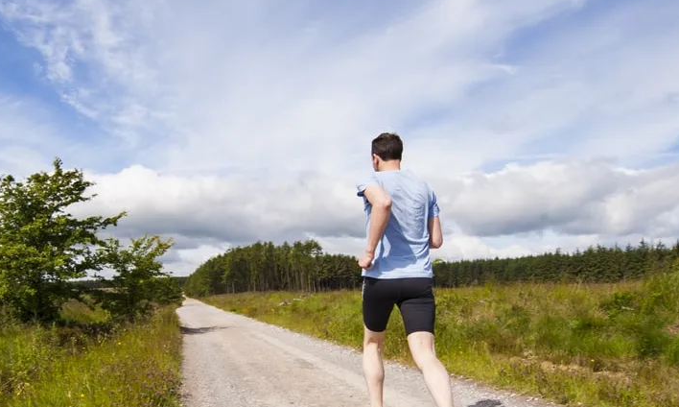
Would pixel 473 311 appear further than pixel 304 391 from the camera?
Yes

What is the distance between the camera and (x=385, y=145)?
436 centimetres

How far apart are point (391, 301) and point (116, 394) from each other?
3.40 m

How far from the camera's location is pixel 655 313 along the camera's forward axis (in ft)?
30.1

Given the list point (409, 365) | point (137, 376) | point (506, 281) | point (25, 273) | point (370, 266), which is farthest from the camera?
point (506, 281)

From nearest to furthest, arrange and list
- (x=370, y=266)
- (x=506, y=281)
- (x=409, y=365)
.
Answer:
(x=370, y=266) → (x=409, y=365) → (x=506, y=281)

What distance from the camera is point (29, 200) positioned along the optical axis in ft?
41.9

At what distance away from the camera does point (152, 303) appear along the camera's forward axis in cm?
2068

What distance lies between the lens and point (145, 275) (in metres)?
17.6

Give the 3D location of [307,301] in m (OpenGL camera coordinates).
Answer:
(-1.84, -5.22, -25.58)

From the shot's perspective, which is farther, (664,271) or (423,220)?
(664,271)

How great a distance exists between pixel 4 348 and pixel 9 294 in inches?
141

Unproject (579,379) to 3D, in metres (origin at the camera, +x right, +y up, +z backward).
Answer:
(2.79, -2.17, -6.47)

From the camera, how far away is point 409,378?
7270mm

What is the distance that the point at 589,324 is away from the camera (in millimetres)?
9039

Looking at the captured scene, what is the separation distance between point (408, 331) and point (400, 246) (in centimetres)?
66

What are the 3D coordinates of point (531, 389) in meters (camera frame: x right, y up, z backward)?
(2.25, -2.30, -6.40)

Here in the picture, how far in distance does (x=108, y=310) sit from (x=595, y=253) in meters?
66.7

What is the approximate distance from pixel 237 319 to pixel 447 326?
20.2 metres

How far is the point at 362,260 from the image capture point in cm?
403

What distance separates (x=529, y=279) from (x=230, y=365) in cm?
922

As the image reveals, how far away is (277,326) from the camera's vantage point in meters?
19.9

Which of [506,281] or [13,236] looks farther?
[506,281]
